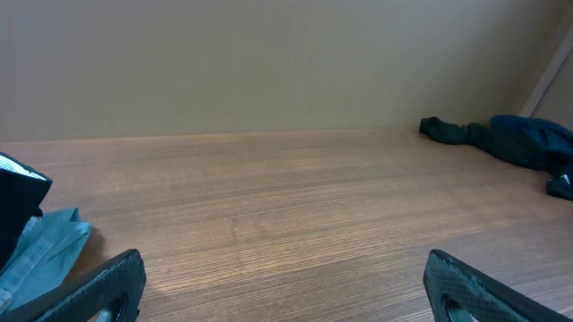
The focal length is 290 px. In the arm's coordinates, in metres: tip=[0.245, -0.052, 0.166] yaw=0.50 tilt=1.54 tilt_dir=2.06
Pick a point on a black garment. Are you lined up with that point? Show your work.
Black garment: pixel (24, 184)
Where the gripper would land if it went straight down: below the image
Error right in the image ≈ -0.171 m
Error up in the image ≈ 0.096 m
Image right, in the arm's axes = (cos(yaw), sin(yaw)) = (cos(0.50), sin(0.50)) = (0.878, 0.479)
Image up, in the arm's axes = (-sin(yaw), cos(yaw)) = (-0.479, 0.878)
Move = error right × image right + error up × image up = -0.171 × (0.878, 0.479) + 0.096 × (-0.479, 0.878) = (-0.196, 0.002) m
Goal = tip + move = (0.245, -0.052) + (-0.196, 0.002) = (0.049, -0.050) m
Distance to move = √((-0.196)² + 0.002²) = 0.196 m
Lined up (within 0.02 m)? 0.196 ≥ 0.02, so no
